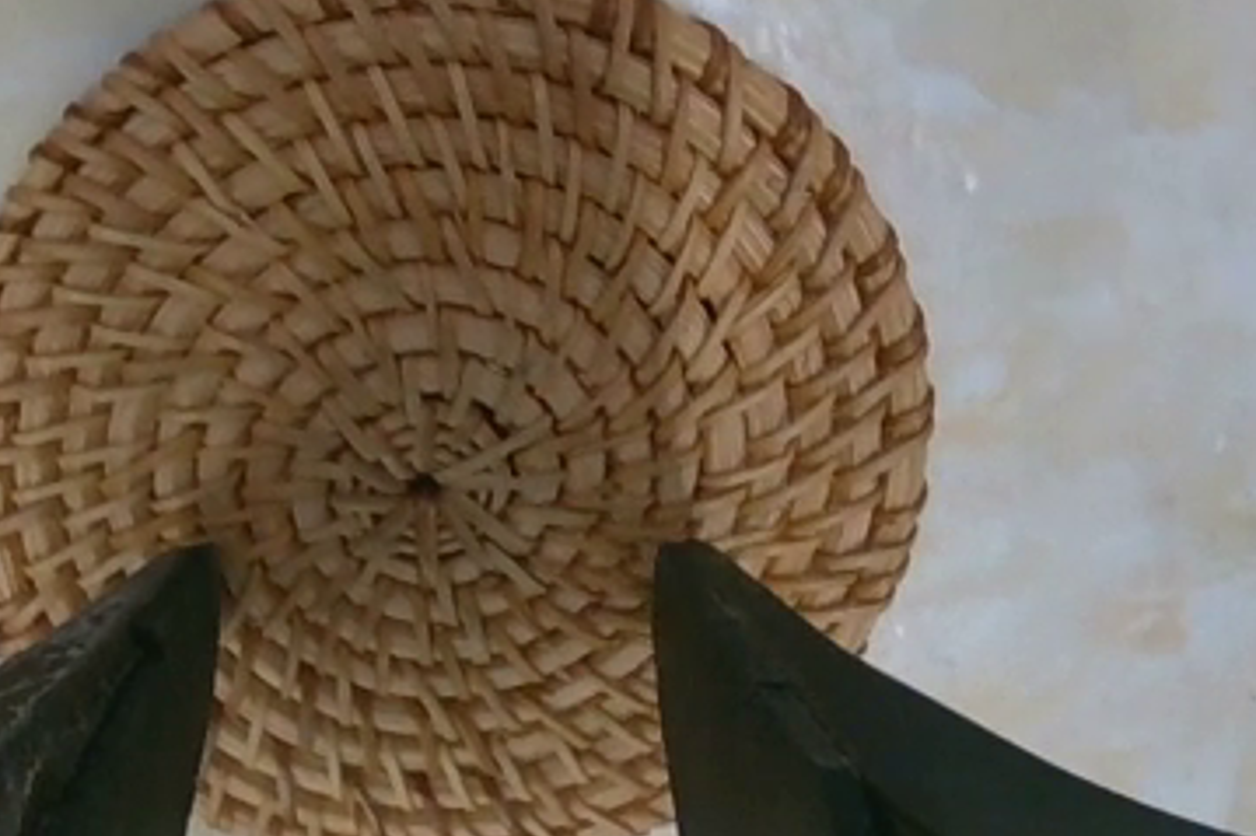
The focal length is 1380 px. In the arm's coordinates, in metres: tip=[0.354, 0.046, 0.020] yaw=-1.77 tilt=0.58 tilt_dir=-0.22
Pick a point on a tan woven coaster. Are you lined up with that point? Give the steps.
Tan woven coaster: at (439, 288)
Going straight down, the gripper lands at: (430, 553)
Gap right in the picture ≈ 0.000 m
Gap up in the picture ≈ 0.030 m
Picture right, in the arm's axes = (cos(yaw), sin(yaw)) = (cos(-1.77), sin(-1.77)) = (-0.198, -0.980)
Picture up, in the arm's axes = (-sin(yaw), cos(yaw)) = (0.980, -0.198)
Move = gap right × picture right + gap up × picture up = 0.000 × (-0.198, -0.980) + 0.030 × (0.980, -0.198) = (0.029, -0.006) m
New position = tip + move = (0.354, 0.046) + (0.029, -0.006) = (0.383, 0.040) m
Length of the move = √(0.029² + (-0.006)²) = 0.030 m
Lined up (within 0.02 m)? 0.030 ≥ 0.02, so no
